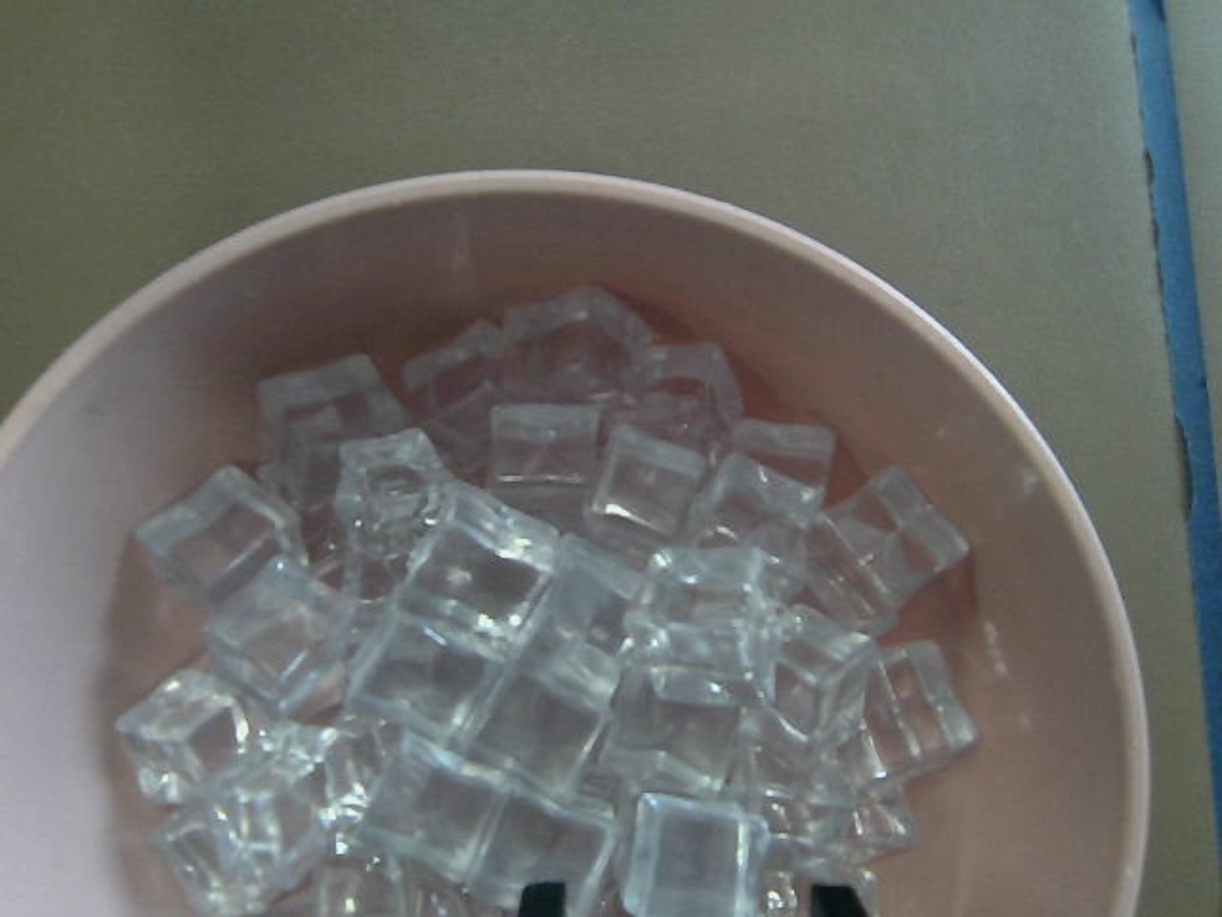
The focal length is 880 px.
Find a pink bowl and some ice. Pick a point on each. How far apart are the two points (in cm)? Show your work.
Pink bowl: at (1033, 826), depth ≈ 16.5 cm
Ice: at (214, 539), depth ≈ 17.9 cm
Gap across the image ≈ 16.8 cm
Depth gap = 17.9 - 16.5 = 1.4 cm
Straight-line distance = √(gap across the image² + depth gap²) = √(16.8² + 1.4²) = 16.9 cm
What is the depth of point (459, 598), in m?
0.169
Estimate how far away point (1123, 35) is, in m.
0.236
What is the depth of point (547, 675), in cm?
16.9
